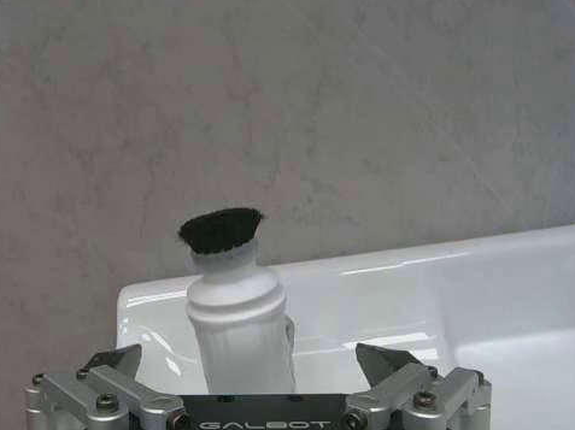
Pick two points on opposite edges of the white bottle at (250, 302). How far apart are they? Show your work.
Physical size ~ 3.7 cm
Edges: (189, 319), (285, 293)
Size in the image = sqrt((285 - 189)**2 + (319 - 293)**2) = 99 px
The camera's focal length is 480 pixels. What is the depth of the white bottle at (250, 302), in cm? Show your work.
Depth = focal length * physical size / size in the image = 480 * 3.7 / 99 = 17.9 cm
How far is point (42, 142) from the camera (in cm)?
31.6
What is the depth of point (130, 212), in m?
0.33
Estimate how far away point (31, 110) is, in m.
0.31
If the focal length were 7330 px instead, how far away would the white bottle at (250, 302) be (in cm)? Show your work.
Depth = focal length * physical size / size in the image = 7330 * 3.7 / 99 = 273.9 cm
